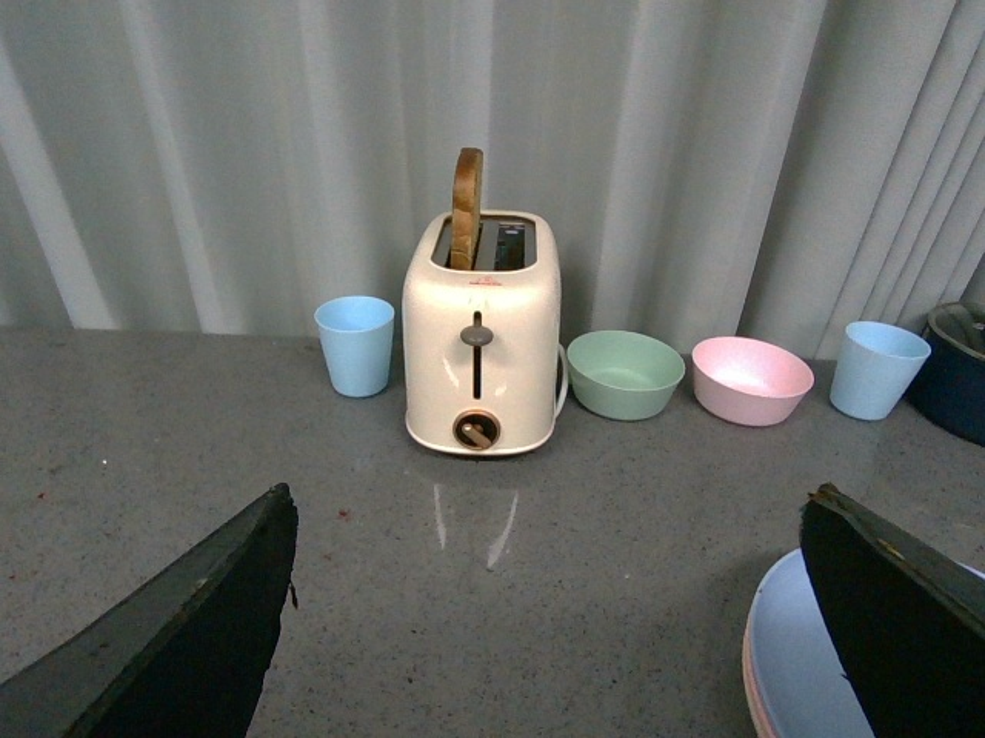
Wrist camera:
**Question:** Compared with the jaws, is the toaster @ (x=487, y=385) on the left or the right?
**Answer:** left

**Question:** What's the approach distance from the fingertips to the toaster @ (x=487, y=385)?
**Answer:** 0.344 m

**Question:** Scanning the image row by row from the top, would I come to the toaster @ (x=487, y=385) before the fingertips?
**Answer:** yes

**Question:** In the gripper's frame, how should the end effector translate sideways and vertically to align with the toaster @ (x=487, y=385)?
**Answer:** 0.012 m to the left / 0.180 m down

